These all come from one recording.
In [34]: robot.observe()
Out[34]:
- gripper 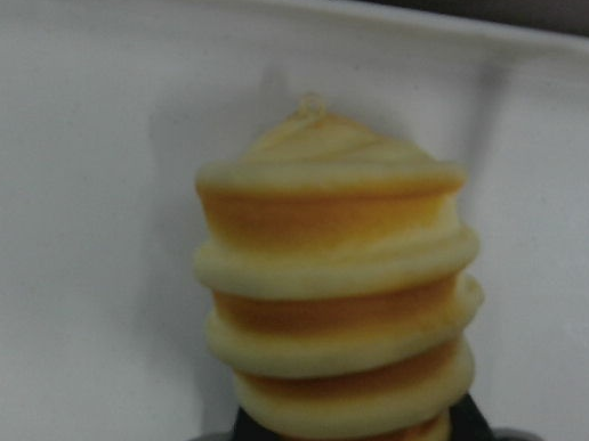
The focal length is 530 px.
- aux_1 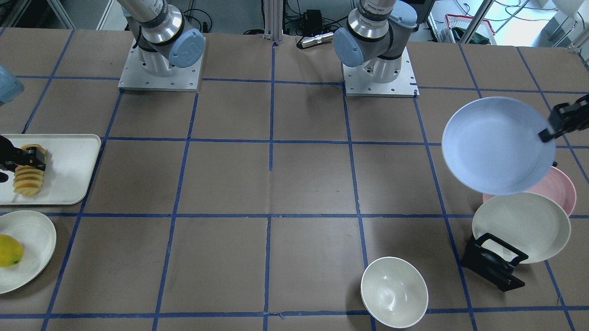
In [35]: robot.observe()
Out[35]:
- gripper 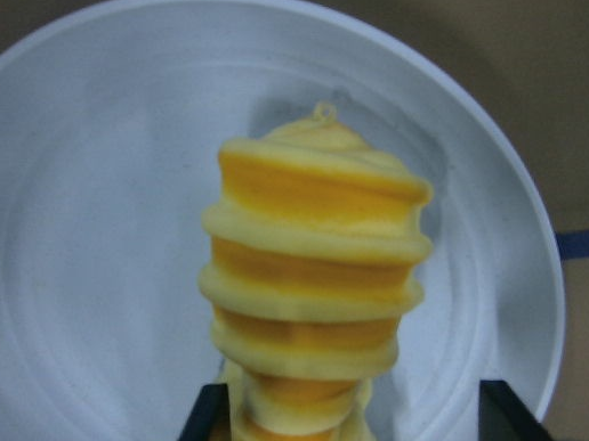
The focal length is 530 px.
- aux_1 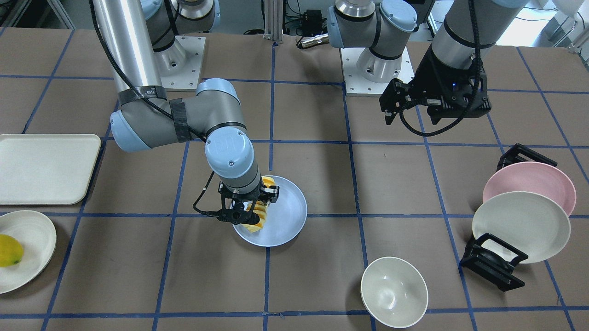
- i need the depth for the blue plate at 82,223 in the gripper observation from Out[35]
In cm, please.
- Depth: 18.2 cm.
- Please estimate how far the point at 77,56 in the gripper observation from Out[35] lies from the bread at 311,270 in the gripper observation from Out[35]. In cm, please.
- Somewhere around 8.7 cm.
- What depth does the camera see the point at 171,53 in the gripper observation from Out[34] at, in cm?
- Maybe 12.6 cm.
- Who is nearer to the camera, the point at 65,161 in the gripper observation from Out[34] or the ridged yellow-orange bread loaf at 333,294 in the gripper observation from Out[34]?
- the ridged yellow-orange bread loaf at 333,294 in the gripper observation from Out[34]
